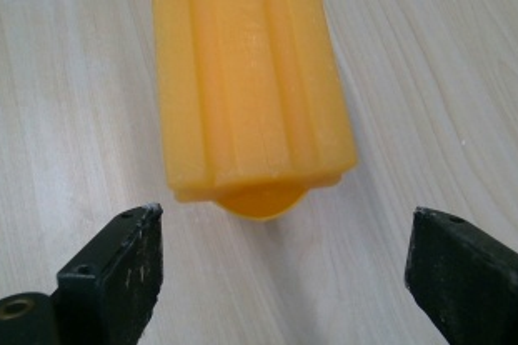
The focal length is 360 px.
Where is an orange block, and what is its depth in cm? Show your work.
Pixel: (259, 137)
Endpoints: (161, 112), (344, 102)
Span in the image = sqrt((344 - 161)**2 + (112 - 102)**2) = 183 px
True span ~ 7.0 cm
Depth = focal length * true span / span in the image = 360 * 7.0 / 183 = 13.8 cm
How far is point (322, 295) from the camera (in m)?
0.206
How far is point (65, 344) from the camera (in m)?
0.068
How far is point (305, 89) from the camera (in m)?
0.139
